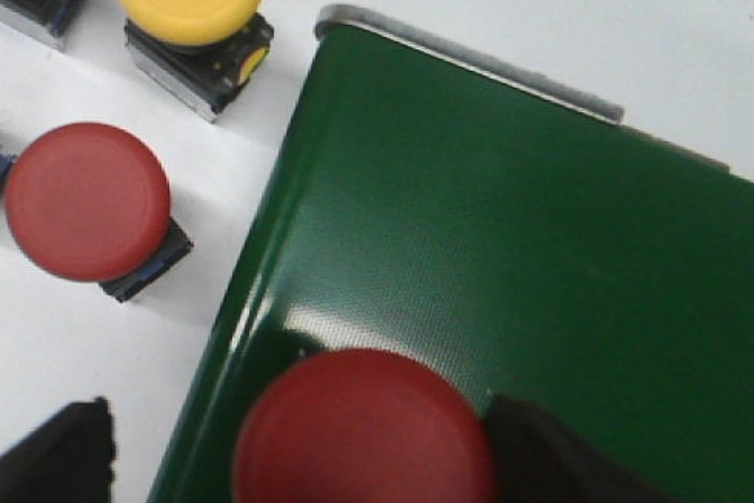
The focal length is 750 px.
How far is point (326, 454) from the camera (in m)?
0.104
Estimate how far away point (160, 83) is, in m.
0.250
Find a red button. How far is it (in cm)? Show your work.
Pixel: (365, 483)
Endpoints: (231, 486), (494, 486)
Size in pixels = 494 - 231 = 263 px
Actual size ≈ 3.7 cm
Depth = focal length × actual size / size in pixels = 750 × 3.7 / 263 = 10.6 cm
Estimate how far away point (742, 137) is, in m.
0.272
